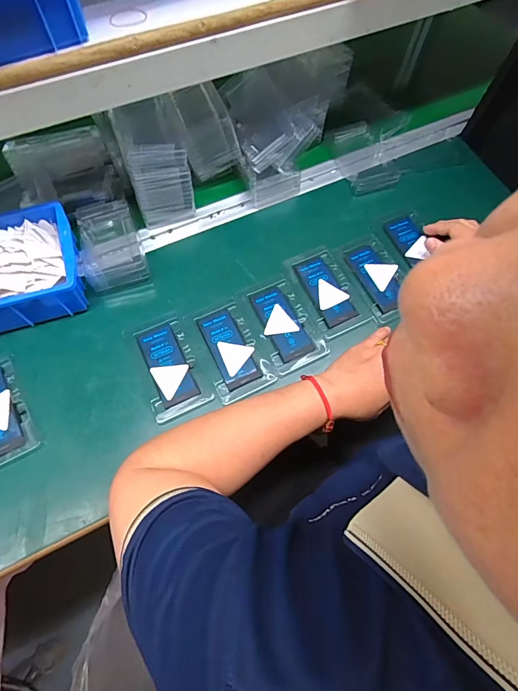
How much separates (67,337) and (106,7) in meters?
0.340

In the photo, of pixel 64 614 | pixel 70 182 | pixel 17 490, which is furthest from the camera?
pixel 64 614

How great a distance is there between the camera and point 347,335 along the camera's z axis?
479mm

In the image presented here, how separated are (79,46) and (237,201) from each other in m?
0.269

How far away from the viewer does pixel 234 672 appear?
143mm

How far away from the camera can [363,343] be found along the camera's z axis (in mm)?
461

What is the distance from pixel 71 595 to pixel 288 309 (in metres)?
1.058

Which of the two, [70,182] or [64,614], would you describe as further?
[64,614]

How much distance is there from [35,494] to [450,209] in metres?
0.674

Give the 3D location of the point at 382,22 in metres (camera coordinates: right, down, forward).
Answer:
(0.144, -0.376, 0.435)

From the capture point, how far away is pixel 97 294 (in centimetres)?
49.0

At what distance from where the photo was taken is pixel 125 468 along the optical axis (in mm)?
343

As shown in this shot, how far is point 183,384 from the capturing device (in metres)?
0.447

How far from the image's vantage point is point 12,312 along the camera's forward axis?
1.417 ft

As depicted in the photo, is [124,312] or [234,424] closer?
[234,424]

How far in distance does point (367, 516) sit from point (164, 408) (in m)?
0.295

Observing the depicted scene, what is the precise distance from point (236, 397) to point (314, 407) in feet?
0.323

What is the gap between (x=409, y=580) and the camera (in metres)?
0.158

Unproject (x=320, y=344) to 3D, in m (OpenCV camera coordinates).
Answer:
(0.078, -0.002, 0.472)

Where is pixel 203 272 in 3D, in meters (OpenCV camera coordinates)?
(-0.076, -0.100, 0.512)

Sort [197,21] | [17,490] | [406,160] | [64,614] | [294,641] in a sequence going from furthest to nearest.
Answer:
1. [64,614]
2. [406,160]
3. [17,490]
4. [197,21]
5. [294,641]

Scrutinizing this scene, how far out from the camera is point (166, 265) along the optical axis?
512 mm

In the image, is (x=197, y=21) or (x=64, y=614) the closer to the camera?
(x=197, y=21)
